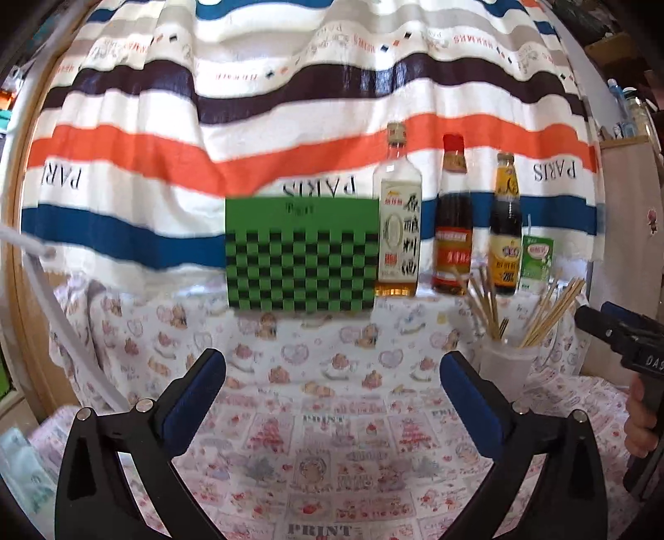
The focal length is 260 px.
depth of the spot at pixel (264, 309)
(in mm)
It's about 290 millimetres away.
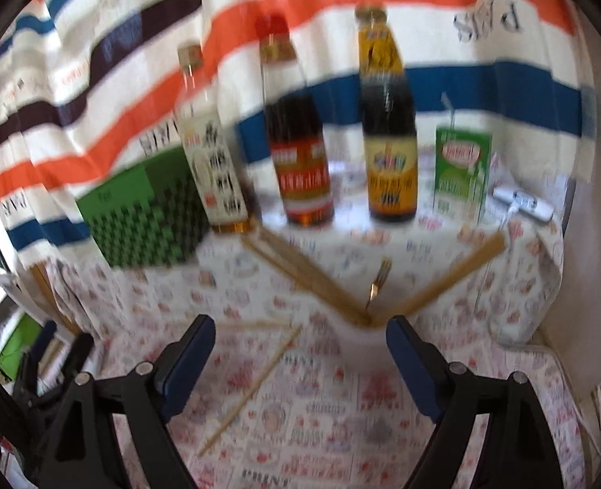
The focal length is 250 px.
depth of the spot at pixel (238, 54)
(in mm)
It's about 210 millimetres away.
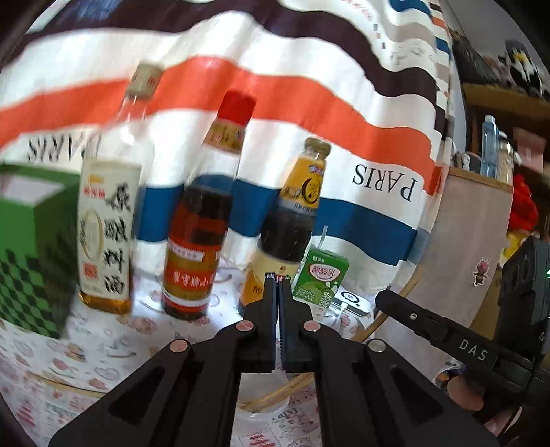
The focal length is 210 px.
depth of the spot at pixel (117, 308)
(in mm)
It's about 171 millimetres away.
